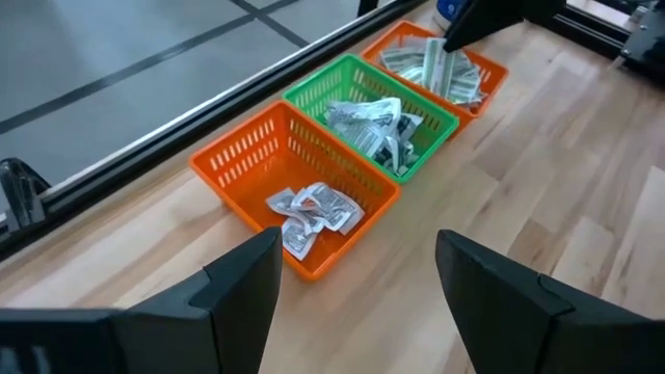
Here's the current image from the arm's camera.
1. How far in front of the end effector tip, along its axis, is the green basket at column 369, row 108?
Something like 281mm.
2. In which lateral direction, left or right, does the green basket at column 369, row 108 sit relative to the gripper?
Should be right.
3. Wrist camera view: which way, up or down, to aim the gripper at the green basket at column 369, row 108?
The answer is up.
